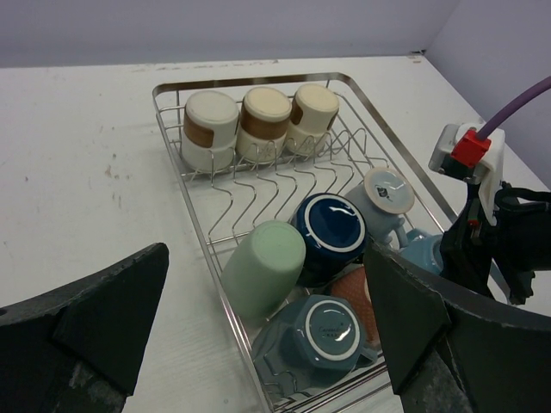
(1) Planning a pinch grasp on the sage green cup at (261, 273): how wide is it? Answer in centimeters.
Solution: 6.5 cm.
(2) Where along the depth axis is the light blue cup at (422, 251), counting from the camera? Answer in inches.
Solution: 13.7 in.
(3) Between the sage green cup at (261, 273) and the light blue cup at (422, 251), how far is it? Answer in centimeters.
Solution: 17.3 cm.
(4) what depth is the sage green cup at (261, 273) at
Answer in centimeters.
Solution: 29.0 cm.
